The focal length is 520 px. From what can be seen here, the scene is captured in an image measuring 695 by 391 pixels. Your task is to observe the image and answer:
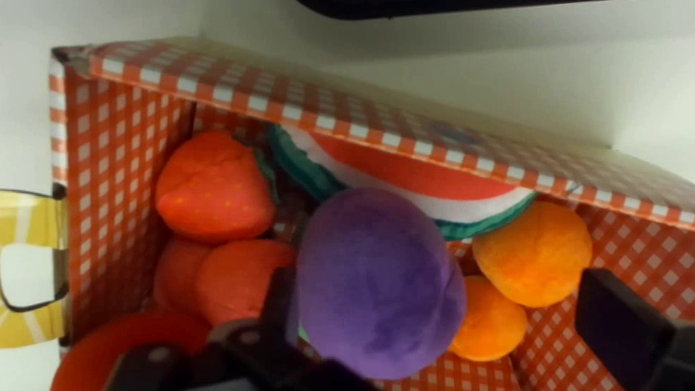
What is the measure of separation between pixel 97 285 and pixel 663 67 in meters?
0.285

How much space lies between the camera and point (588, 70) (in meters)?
0.260

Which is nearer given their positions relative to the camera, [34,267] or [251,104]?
[251,104]

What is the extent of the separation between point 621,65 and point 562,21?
1.55 inches

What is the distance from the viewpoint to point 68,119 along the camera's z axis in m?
0.167

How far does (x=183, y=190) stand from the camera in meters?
0.229

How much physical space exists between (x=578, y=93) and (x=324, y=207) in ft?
0.480

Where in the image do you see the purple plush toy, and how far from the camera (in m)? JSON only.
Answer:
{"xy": [378, 284], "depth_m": 0.192}

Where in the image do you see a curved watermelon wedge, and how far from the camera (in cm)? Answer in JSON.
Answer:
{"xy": [402, 174], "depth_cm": 22.8}

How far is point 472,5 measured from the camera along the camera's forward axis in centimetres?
21.3

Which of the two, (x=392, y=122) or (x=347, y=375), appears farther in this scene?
(x=392, y=122)

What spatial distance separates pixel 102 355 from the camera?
0.200 m

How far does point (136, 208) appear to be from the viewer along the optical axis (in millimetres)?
238

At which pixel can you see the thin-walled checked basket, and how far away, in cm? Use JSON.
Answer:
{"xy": [110, 174], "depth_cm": 20.5}

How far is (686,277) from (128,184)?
0.244 metres

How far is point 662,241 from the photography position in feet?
0.773

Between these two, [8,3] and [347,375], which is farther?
[8,3]

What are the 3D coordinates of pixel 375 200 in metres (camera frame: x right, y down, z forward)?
(0.011, 0.002, 0.209)

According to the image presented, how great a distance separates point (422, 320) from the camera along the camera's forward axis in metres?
0.196

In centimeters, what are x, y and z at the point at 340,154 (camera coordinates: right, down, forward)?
(-0.3, -1.8, 22.8)
